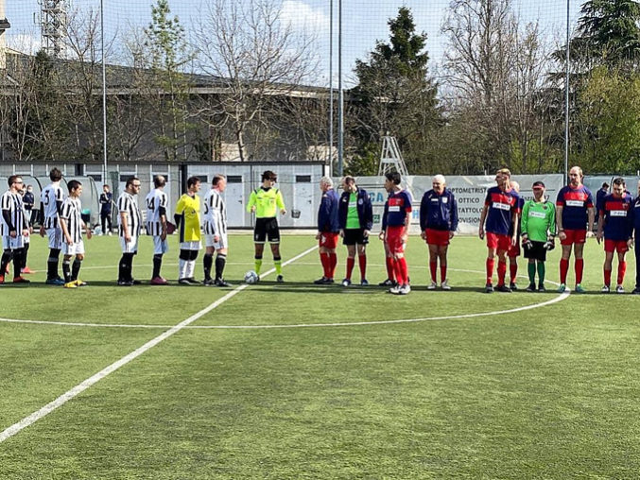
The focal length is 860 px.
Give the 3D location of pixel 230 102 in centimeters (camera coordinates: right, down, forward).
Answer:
(-533, -816, 5103)

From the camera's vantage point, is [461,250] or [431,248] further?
[461,250]

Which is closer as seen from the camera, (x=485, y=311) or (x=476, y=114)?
(x=485, y=311)

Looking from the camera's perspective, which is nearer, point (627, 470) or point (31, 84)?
point (627, 470)

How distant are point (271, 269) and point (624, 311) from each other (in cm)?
820

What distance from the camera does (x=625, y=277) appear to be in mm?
17340

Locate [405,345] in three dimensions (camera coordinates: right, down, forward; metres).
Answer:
(0.95, 1.18, 9.59)

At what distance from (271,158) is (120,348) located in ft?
152

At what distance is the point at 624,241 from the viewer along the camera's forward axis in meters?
14.8

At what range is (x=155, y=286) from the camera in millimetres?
15509

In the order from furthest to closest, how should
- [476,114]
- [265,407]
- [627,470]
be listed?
[476,114]
[265,407]
[627,470]

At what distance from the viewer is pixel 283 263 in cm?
2052

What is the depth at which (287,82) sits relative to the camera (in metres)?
52.1

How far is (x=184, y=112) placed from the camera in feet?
172

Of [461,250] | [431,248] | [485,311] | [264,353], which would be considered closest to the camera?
[264,353]

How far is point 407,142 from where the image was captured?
54.7 metres

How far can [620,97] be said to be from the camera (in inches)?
1682

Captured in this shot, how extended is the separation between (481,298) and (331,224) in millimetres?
3402

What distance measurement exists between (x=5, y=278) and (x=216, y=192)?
4.87 m

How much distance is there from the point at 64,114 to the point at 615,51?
3337 cm

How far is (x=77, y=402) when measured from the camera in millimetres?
6939

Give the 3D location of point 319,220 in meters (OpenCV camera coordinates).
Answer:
(-0.02, -0.37, 16.27)

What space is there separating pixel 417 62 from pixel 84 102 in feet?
71.5
